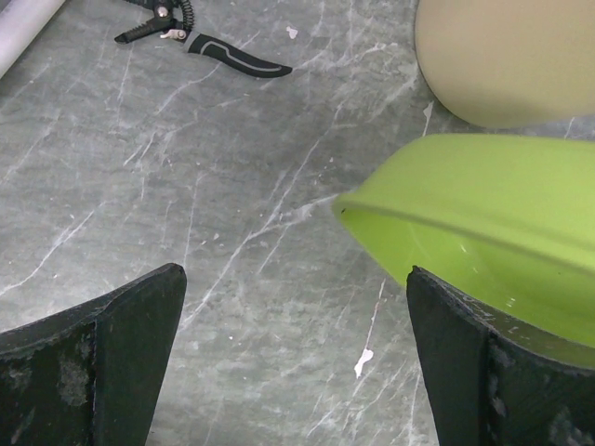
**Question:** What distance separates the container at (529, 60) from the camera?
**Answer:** About 13.0 inches.

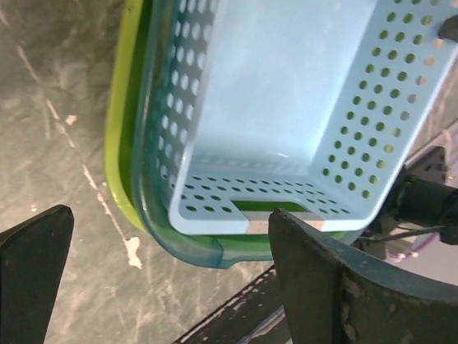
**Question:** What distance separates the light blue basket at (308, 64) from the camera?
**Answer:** About 12.5 inches.

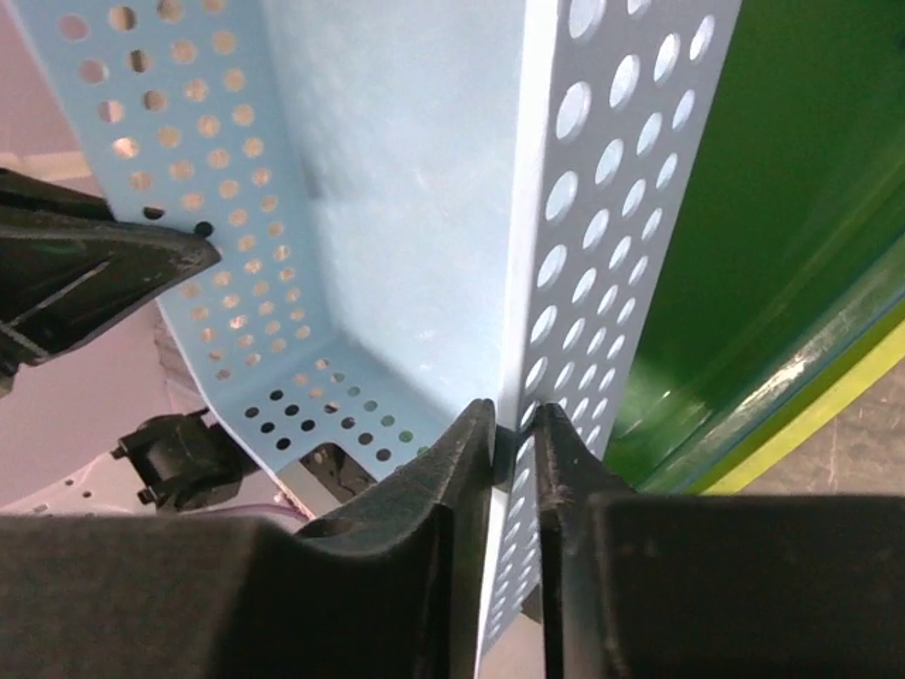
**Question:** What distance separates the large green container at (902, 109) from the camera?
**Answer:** About 9.5 inches.

